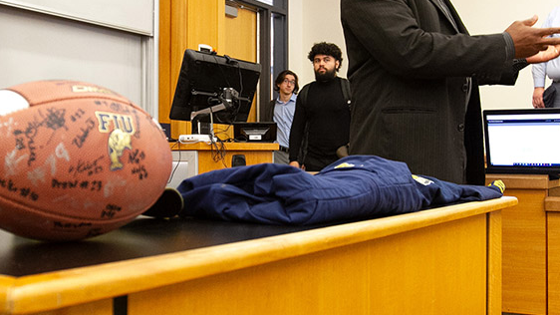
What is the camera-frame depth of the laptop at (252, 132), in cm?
409.0
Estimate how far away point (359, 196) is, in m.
0.854
